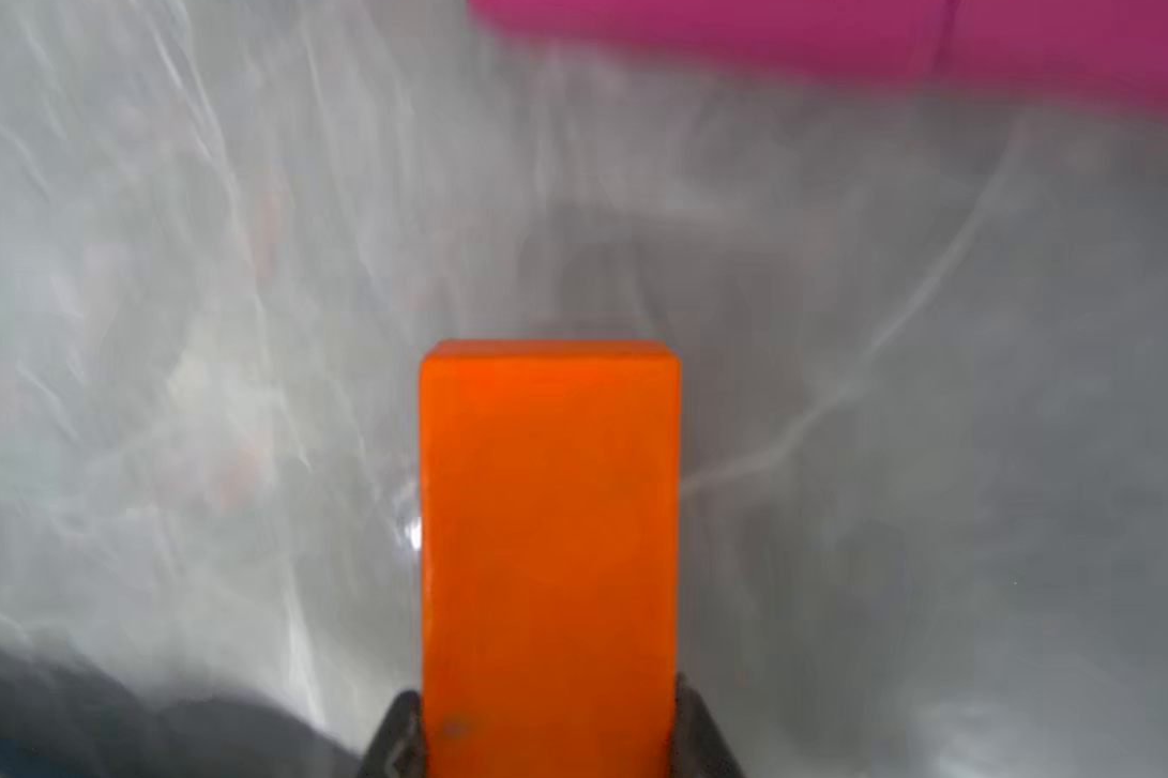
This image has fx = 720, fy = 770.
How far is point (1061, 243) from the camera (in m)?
0.093
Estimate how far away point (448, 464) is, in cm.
7.7
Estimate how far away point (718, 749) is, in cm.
7.8
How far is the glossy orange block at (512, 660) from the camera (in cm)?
7.8
